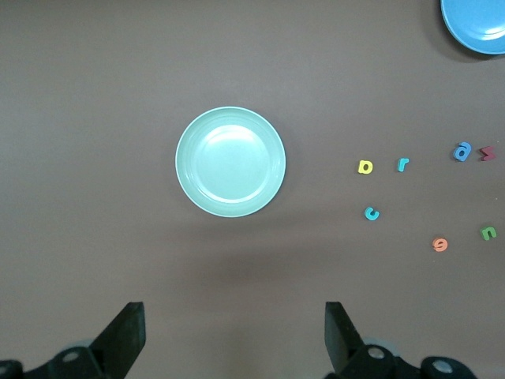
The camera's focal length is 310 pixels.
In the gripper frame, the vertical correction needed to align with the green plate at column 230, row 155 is 0.095 m up.
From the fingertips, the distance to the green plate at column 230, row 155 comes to 0.425 m.
